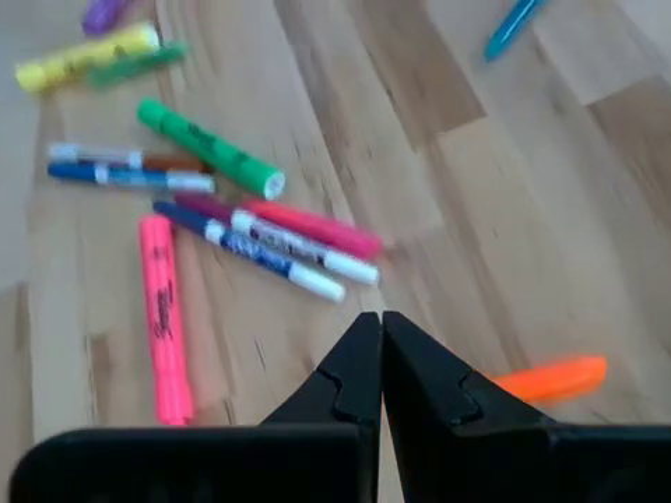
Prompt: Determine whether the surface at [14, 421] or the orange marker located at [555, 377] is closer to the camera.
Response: orange marker located at [555, 377]

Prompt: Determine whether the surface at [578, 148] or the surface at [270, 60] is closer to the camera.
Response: surface at [578, 148]

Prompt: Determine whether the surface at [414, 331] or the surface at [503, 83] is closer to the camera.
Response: surface at [414, 331]

